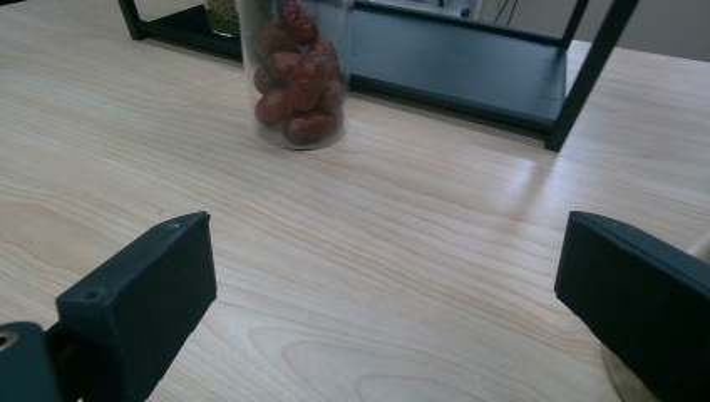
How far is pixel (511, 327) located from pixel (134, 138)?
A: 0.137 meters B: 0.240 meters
B

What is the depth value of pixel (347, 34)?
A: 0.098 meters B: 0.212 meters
B

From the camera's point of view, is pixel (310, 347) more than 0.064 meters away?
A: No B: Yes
B

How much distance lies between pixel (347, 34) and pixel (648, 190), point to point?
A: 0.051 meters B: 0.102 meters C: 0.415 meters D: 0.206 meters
D

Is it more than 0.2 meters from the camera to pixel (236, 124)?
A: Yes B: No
A

